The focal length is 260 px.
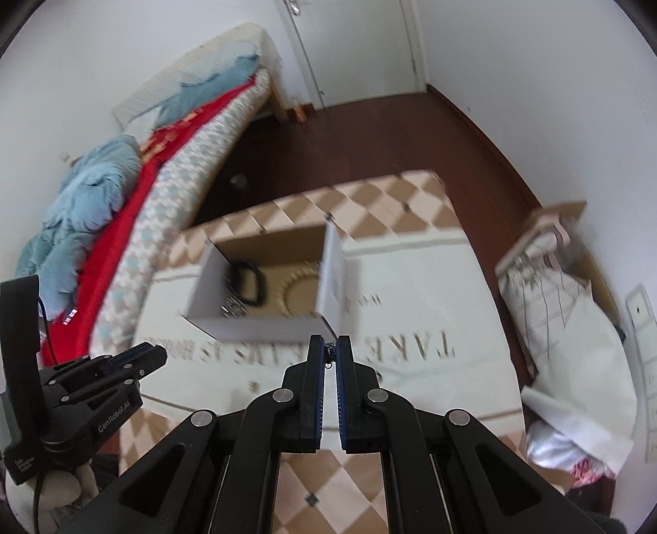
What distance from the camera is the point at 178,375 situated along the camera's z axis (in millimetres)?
317

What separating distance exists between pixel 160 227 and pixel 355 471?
2.232 feet

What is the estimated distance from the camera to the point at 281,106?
182.9 centimetres

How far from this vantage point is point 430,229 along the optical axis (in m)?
0.350

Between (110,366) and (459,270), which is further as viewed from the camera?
(459,270)

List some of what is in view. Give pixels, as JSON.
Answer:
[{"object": "thin silver chain", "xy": [329, 349]}]

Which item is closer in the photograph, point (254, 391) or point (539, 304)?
point (254, 391)

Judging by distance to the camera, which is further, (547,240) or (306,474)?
(547,240)

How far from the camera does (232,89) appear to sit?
1.282 meters

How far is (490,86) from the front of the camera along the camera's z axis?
2.686ft

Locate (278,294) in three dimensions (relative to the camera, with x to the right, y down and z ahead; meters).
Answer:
(-0.066, 0.036, 0.346)

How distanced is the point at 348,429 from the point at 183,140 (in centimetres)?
116.2

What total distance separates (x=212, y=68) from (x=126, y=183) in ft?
4.886

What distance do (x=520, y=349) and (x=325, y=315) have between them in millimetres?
609

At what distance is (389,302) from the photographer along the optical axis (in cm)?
30.4

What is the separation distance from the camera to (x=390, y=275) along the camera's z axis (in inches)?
12.77

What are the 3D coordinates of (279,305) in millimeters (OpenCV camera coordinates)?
(-65, 50, 341)

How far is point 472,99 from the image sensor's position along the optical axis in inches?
41.92
